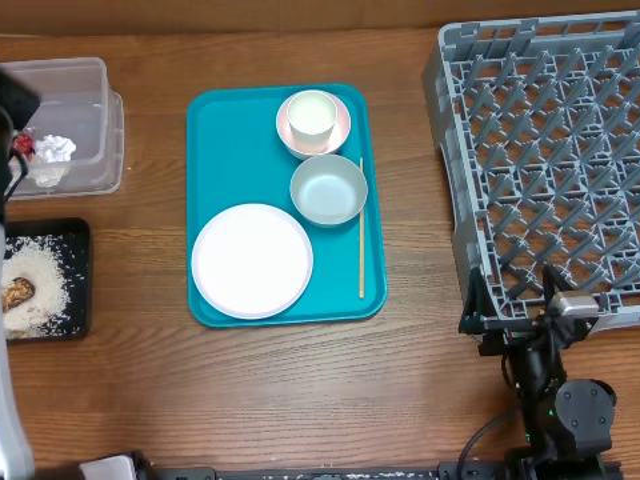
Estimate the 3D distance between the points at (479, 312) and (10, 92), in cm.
54.2
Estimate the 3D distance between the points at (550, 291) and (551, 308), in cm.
2.2
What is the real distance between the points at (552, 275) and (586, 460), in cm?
21.4
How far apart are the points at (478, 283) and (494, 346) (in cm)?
7.5
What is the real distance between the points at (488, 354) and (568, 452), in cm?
15.1
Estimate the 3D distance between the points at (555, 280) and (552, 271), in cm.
1.2
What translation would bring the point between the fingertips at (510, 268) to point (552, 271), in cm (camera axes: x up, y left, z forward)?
-0.3, -4.9, -0.8
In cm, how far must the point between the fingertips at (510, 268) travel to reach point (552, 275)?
5.1
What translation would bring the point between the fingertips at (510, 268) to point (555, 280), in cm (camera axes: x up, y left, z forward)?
-1.4, -5.1, -1.2
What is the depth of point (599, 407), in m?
0.587
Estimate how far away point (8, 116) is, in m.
0.574
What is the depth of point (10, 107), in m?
0.587
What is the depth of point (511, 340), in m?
0.677
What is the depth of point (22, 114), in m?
0.594
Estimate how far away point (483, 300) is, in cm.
70.1
